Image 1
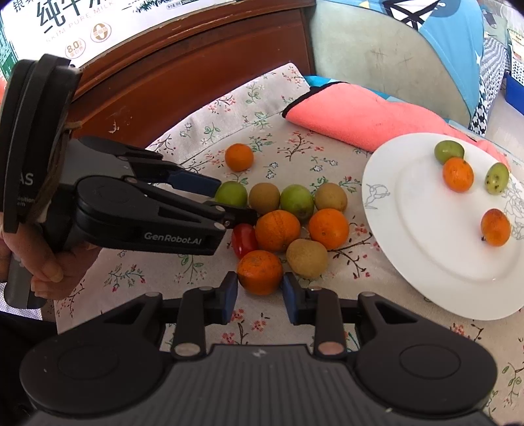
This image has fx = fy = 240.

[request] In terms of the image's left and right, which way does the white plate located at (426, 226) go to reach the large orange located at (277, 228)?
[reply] Left
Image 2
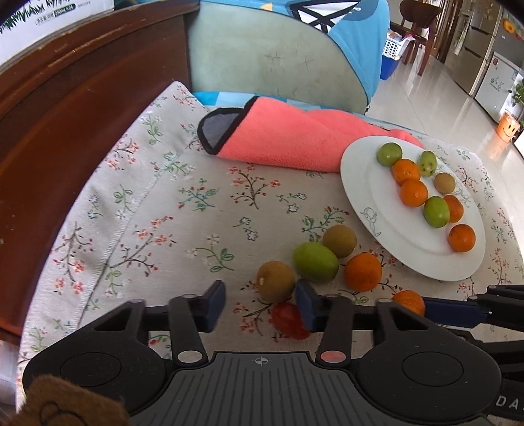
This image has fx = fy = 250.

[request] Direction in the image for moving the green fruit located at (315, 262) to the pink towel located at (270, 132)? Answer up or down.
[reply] Up
